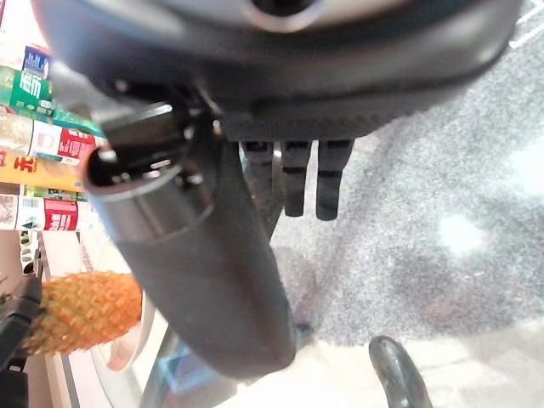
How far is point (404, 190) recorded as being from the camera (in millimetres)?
469

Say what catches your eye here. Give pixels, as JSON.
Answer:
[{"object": "pineapple", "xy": [85, 311]}]

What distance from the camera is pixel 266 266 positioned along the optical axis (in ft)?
0.261

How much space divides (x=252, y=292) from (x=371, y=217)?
1.535 ft

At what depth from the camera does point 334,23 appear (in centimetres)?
3.9

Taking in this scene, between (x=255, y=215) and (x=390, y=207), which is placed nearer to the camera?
(x=255, y=215)

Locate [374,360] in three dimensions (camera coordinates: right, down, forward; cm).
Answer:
(17.9, 26.0, 44.6)

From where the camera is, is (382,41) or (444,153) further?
(444,153)

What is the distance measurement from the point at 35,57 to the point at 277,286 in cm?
58.0

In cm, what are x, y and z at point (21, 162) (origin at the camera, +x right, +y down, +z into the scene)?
(-38.0, -7.4, 38.5)

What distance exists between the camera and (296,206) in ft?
0.578

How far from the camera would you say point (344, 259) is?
20.57 inches

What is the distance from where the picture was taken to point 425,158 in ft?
1.491

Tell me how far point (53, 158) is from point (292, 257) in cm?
48.1

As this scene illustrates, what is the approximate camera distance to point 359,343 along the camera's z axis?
1.587ft

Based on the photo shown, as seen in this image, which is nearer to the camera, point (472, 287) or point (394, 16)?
point (394, 16)

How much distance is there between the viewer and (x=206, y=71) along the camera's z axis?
45 millimetres

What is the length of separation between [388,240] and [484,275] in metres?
0.144
